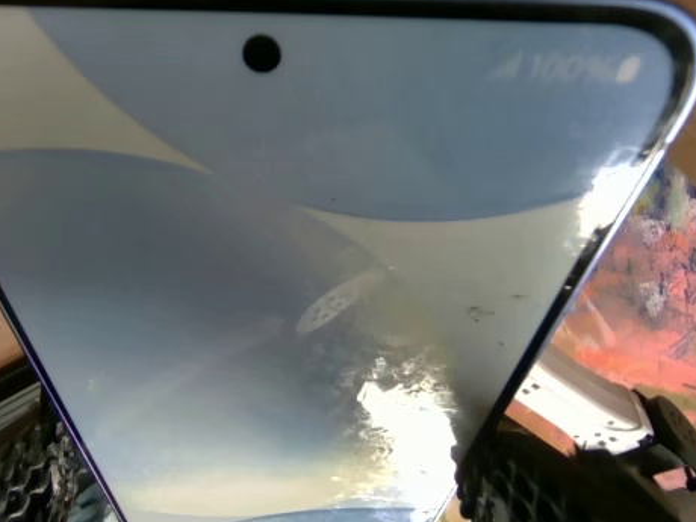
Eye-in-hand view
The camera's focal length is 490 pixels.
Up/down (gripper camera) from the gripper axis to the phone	up
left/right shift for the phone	0.2 cm right
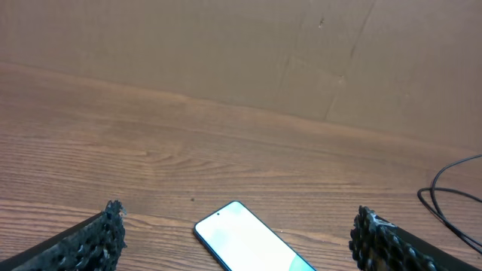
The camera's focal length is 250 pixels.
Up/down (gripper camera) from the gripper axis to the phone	down
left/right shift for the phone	0.6 cm right
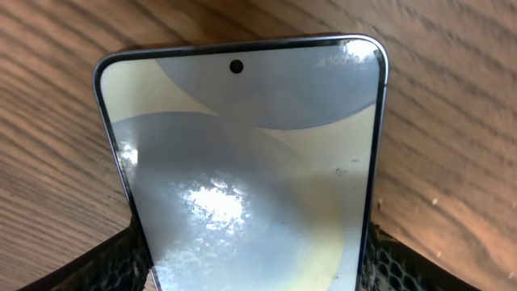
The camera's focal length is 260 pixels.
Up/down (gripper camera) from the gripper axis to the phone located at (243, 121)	up
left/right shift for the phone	0.3 cm left
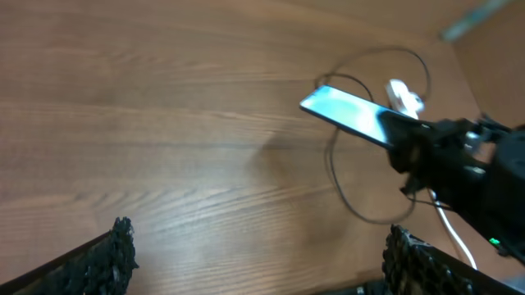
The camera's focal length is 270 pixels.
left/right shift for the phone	12.7 cm right
